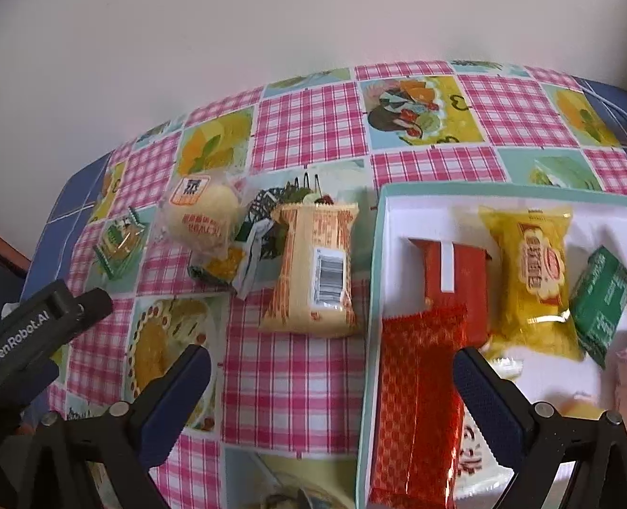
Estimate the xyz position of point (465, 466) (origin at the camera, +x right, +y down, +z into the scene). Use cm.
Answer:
(8.3, 11.9, 11.4)

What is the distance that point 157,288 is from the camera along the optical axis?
0.853 ft

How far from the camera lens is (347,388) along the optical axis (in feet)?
0.580

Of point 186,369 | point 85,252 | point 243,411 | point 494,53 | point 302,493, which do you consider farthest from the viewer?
point 85,252

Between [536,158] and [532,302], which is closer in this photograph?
[532,302]

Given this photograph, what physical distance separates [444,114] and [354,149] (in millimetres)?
109

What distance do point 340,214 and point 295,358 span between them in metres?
0.106

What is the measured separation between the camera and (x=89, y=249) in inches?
13.09

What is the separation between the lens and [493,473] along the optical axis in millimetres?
112

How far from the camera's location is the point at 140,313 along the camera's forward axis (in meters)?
0.252

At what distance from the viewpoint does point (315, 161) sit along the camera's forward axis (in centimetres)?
27.4

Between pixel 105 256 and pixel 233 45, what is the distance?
314 mm

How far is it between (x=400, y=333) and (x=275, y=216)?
12.4 centimetres

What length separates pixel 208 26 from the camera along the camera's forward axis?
27.6 centimetres

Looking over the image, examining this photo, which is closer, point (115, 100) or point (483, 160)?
point (483, 160)

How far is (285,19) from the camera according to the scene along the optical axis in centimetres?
27.4

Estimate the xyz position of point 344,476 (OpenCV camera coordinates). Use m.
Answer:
(0.018, 0.144, 0.148)

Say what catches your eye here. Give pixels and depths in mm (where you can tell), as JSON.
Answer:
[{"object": "green-striped snack", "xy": [118, 242], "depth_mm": 283}, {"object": "barcode", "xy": [321, 273], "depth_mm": 181}, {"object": "yellow pack", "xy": [536, 278], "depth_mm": 126}, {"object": "red wafer pack", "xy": [415, 406], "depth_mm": 134}, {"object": "green pack", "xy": [600, 301]}, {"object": "small dark pack", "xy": [224, 267], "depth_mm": 216}]
